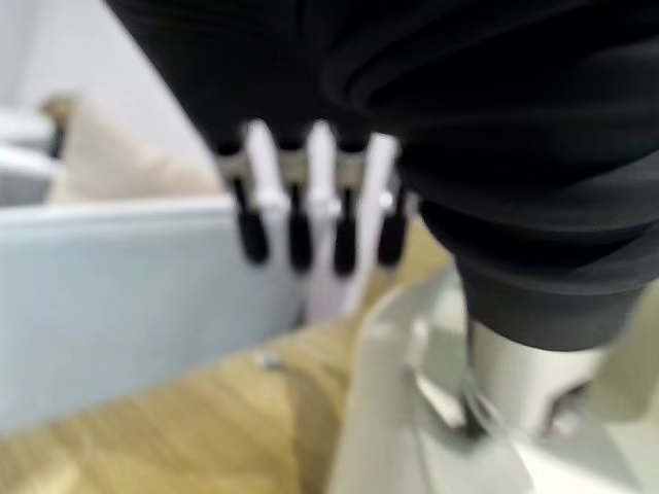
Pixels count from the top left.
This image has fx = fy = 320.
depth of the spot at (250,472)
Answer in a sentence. The distance between the camera and the spot at (250,472) comes out to 21.6 centimetres.
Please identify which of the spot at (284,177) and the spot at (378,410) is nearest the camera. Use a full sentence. Of the spot at (284,177) and the spot at (378,410), the one in front from the camera's view is the spot at (284,177).
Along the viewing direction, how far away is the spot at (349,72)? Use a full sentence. From the viewpoint of this photo, the spot at (349,72) is 6.7 centimetres away.
